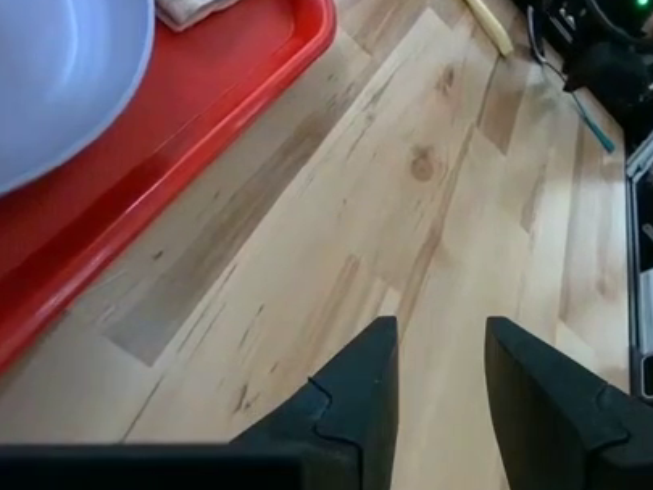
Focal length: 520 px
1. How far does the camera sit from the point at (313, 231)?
Close to 28.5 cm.
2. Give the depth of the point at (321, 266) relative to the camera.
Approximately 27.8 cm.
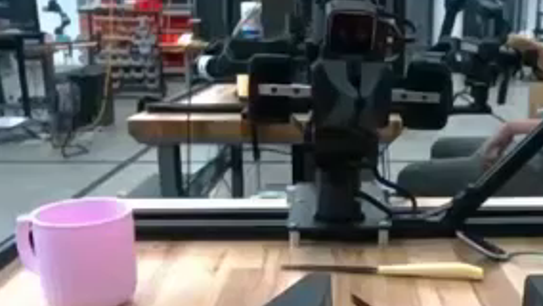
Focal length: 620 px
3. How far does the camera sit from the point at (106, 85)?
Close to 539.6 cm.
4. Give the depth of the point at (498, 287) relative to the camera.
Approximately 59.0 cm.
